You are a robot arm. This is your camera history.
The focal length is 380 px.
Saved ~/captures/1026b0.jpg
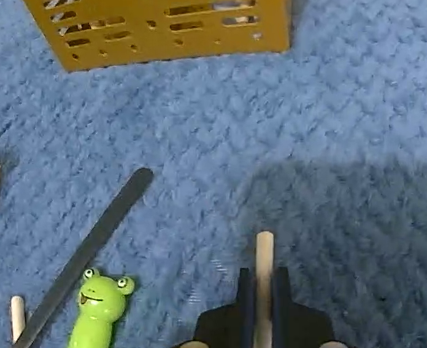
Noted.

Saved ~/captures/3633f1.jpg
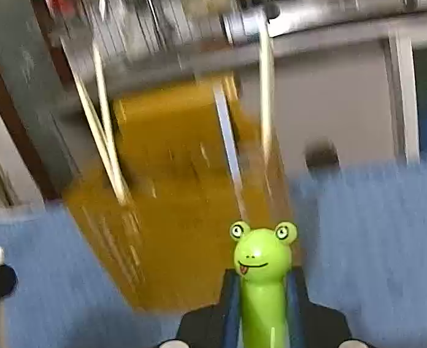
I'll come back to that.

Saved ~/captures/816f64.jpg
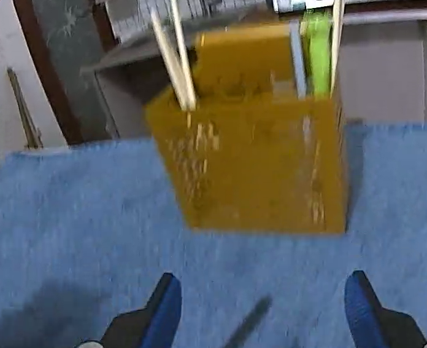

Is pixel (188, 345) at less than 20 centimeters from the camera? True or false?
False
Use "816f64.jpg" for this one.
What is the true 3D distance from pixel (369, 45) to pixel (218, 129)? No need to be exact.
96 centimeters
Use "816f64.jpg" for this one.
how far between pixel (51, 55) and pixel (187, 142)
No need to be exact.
206 centimeters
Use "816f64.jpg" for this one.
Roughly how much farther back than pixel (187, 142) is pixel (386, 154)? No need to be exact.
7 centimeters
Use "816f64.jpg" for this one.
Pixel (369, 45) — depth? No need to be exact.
104 centimeters
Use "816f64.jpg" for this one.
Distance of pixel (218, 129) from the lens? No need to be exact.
28 centimeters
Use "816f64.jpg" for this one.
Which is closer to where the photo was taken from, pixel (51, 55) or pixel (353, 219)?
Pixel (353, 219)
